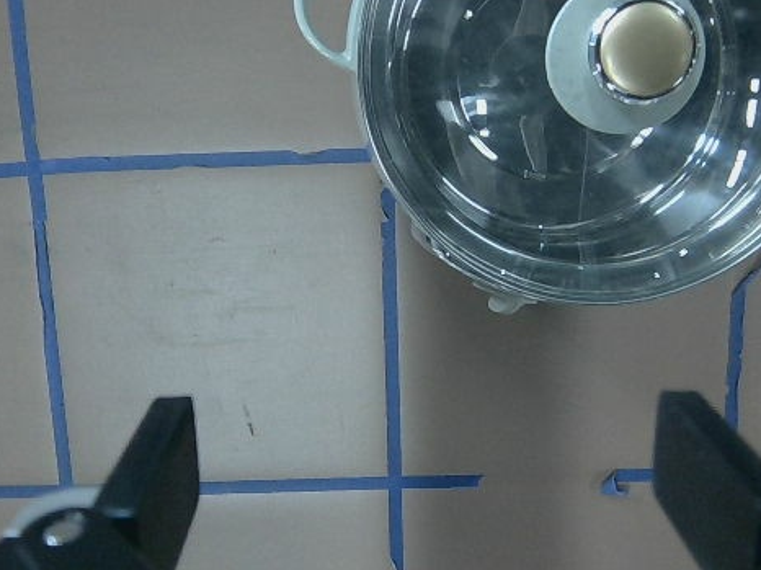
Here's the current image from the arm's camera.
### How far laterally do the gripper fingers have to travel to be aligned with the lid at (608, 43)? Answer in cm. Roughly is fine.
right 8

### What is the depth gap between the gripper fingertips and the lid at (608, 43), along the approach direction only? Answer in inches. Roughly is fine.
7

